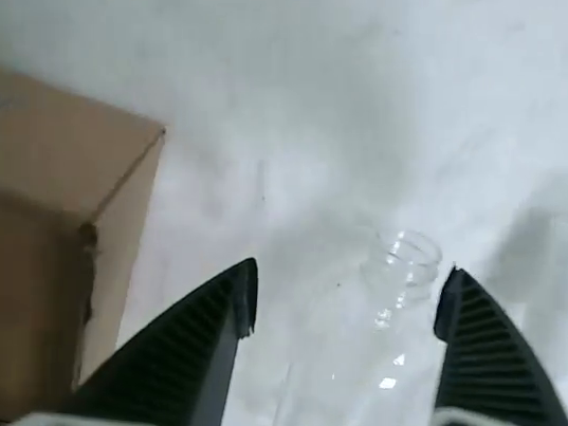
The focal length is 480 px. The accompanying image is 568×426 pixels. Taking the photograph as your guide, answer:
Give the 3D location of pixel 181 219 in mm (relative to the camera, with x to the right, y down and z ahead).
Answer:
(-31, 2, 145)

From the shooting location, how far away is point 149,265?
0.154 m

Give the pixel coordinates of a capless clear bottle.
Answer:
(395,280)

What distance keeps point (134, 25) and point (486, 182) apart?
97 mm

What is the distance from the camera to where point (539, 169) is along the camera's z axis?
12.5 cm

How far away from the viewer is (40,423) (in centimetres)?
7.7

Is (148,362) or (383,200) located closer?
(148,362)

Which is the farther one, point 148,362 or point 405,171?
point 405,171

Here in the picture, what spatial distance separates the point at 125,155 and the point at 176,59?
27 millimetres

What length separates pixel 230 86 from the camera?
121 millimetres

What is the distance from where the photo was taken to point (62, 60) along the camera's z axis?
12.2cm

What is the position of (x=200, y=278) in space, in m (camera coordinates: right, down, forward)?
(-0.027, 0.021, 0.154)

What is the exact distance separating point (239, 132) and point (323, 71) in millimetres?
27

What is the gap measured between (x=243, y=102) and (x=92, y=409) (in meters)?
0.078

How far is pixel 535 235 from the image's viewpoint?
0.437 ft

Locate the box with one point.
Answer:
(31,228)

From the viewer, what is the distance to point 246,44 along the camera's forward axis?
0.116 m

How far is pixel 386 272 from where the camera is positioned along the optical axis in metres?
0.147
